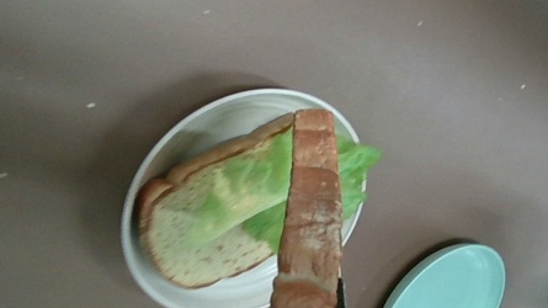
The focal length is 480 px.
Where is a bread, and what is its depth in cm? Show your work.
Pixel: (309, 254)
Endpoints: (279, 259), (338, 266)
Apparent span = sqrt((338 - 279)^2 + (266 - 259)^2) = 59 px
Real span ≈ 1.7 cm
Depth = focal length * real span / apparent span = 480 * 1.7 / 59 = 13.8 cm
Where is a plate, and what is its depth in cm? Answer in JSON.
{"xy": [447, 298], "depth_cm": 59.5}
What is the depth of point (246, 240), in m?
0.386
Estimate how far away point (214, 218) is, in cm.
31.3
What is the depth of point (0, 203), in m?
0.301
